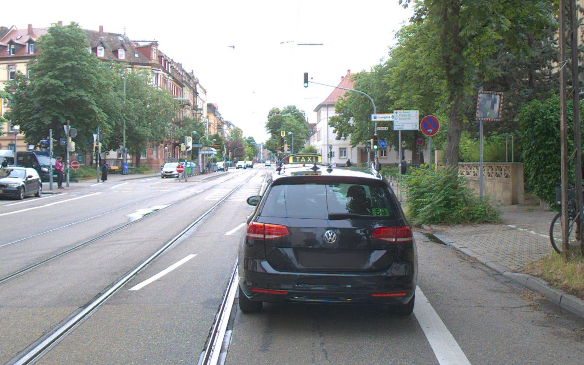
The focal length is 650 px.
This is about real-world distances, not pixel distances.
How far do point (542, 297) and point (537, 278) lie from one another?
1.58 feet

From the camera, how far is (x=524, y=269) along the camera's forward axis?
958cm

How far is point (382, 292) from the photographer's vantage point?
5.67m

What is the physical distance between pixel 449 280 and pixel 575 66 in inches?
136

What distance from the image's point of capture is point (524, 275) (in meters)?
8.96

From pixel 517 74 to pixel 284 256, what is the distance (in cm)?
1852

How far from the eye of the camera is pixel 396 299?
5.70 meters

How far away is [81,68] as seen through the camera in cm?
5728

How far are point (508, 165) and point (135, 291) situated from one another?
18099 mm

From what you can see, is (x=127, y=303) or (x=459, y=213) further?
(x=459, y=213)

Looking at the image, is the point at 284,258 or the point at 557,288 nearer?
the point at 284,258

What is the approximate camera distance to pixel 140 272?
369 inches

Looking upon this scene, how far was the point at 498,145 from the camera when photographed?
26.4 m

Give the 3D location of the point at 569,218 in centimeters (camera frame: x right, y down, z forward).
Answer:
(435, 54, 1018)

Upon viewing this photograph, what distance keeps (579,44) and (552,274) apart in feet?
10.6

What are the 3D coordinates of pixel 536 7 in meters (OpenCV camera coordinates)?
(7.10, -4.84, 18.67)

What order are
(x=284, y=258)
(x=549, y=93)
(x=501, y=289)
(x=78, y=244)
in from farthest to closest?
(x=549, y=93) > (x=78, y=244) > (x=501, y=289) > (x=284, y=258)

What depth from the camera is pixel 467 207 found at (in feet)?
55.3

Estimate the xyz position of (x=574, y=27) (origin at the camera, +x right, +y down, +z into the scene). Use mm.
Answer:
(4087, -2136, 9280)

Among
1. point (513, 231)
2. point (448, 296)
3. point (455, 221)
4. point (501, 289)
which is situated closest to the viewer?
point (448, 296)

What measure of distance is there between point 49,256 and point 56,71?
5070cm

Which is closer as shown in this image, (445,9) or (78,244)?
(78,244)

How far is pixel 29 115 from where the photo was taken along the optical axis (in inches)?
2347
